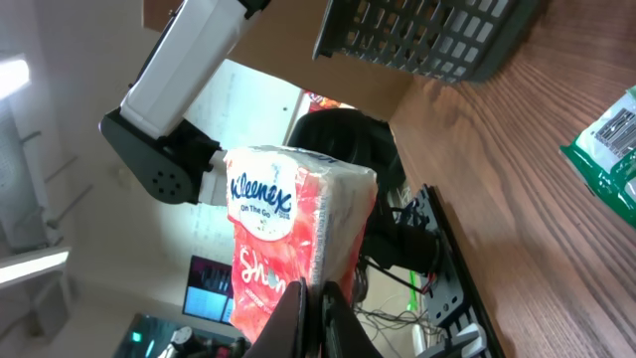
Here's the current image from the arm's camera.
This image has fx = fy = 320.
Now find how far the spot at pixel (262, 18) is from the pack at (288, 229).
A) 46.0 cm
B) 126.4 cm
C) 76.3 cm
D) 209.5 cm
-> C)
Find the distance between the spot at pixel (452, 325) and the camera.
A) 38.6 cm
B) 76.9 cm
C) 19.3 cm
-> A)
Depth estimate for the pack at (288, 229), please.
A) 9.7 cm
B) 4.9 cm
-> A)
In terms of distance to the camera, which is greater: the spot at pixel (207, 90) or the spot at pixel (294, 267)?
A) the spot at pixel (207, 90)
B) the spot at pixel (294, 267)
-> A)
